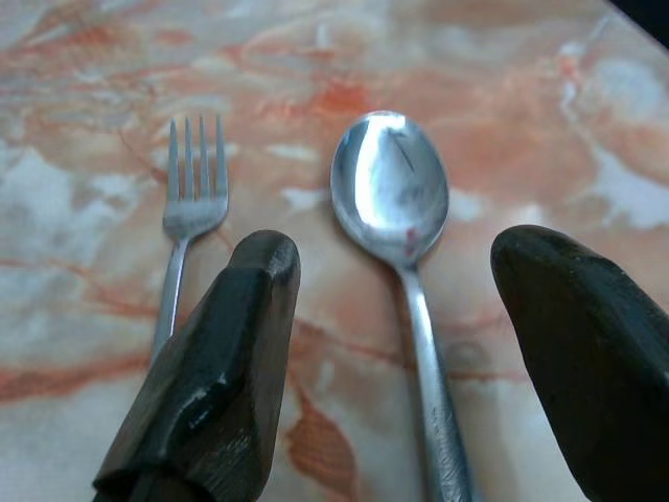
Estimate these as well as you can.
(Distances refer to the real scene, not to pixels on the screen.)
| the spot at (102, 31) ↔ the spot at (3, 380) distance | 22.2 centimetres |
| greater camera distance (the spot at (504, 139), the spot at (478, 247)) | The spot at (504, 139) |
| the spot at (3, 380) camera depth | 11.6 centimetres |
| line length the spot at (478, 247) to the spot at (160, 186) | 11.9 centimetres |
